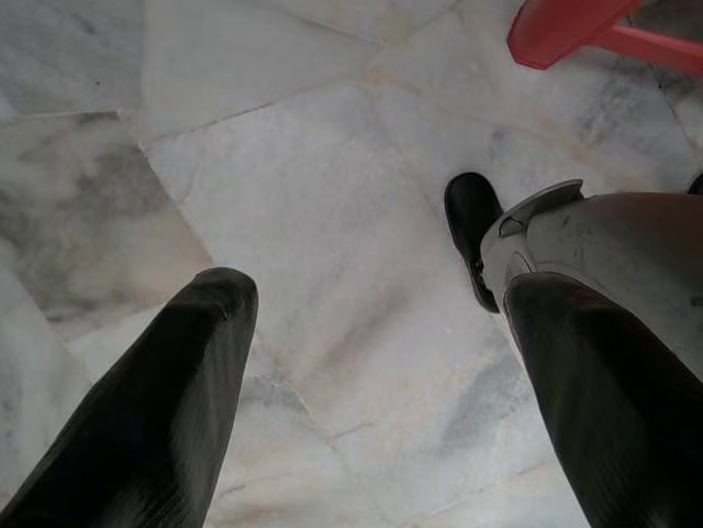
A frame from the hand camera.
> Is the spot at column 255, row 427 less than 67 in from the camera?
Yes
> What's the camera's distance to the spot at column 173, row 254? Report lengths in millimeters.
648
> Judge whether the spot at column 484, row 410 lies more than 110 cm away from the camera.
No
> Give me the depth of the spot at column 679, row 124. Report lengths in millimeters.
554
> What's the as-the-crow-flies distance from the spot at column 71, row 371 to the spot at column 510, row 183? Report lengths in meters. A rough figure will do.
0.72
